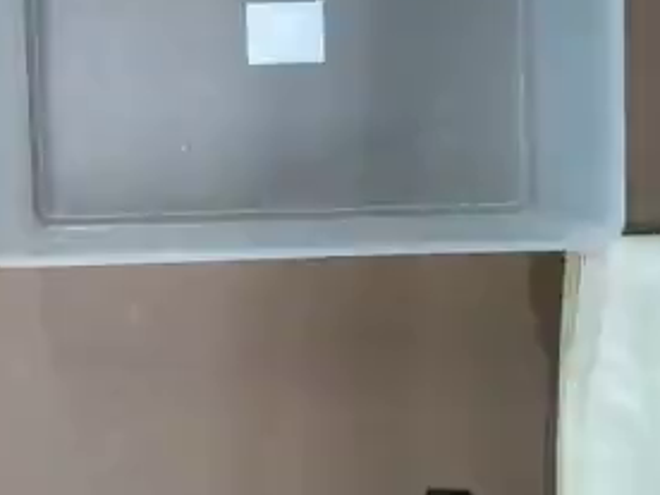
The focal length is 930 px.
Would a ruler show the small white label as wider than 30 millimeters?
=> yes
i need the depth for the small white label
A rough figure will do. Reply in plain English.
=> The small white label has a depth from the camera of 554 millimeters.
